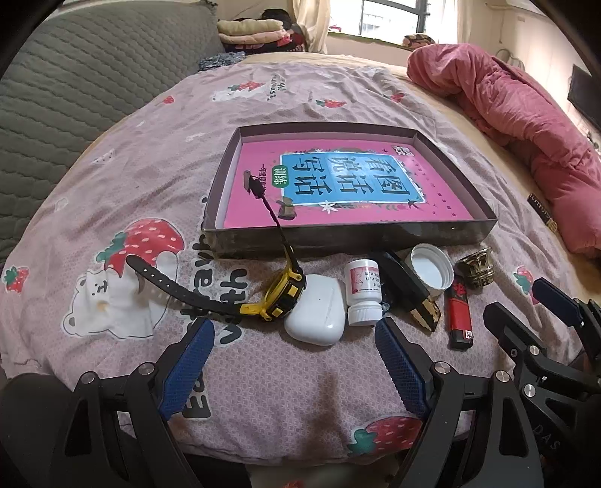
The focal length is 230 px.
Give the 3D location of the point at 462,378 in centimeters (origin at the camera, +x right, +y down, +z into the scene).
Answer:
(6.1, 4.4, 6.0)

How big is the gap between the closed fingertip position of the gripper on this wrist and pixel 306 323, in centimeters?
2.9

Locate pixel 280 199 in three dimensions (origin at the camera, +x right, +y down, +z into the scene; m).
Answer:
(-0.017, -0.061, 0.240)

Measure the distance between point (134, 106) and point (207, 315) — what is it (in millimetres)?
846

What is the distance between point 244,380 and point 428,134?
54.1 centimetres

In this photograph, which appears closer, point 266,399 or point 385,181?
point 266,399

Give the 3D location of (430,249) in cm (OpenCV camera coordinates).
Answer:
(13.0, -0.8, 19.9)

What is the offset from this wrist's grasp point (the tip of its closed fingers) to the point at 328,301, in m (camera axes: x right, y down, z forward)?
(0.023, -0.002, 0.037)

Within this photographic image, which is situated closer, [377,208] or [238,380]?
[238,380]

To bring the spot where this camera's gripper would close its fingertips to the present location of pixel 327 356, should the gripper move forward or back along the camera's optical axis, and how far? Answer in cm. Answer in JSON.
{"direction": "forward", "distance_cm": 2.7}

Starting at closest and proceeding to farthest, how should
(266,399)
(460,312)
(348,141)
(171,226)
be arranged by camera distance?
(266,399) → (460,312) → (171,226) → (348,141)

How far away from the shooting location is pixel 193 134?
349 mm

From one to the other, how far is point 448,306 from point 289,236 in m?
0.15

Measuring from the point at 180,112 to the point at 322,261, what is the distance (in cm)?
51.5

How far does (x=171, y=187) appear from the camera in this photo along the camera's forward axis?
258 millimetres

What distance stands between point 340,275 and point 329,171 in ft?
0.47

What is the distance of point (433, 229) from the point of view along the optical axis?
18.6cm

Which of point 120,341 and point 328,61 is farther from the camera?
point 328,61

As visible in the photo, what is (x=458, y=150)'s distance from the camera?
35.0cm

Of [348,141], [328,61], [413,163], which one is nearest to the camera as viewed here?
[413,163]

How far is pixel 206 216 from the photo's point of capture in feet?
0.60

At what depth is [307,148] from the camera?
1.015 ft

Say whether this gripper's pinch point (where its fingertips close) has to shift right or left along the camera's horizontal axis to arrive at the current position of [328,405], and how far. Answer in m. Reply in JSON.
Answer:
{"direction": "right", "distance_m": 0.022}

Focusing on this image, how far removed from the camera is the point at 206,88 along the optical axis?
53.1 centimetres

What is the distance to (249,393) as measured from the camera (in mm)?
140

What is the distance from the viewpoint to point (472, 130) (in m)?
0.49

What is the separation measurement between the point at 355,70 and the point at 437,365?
1.01 m
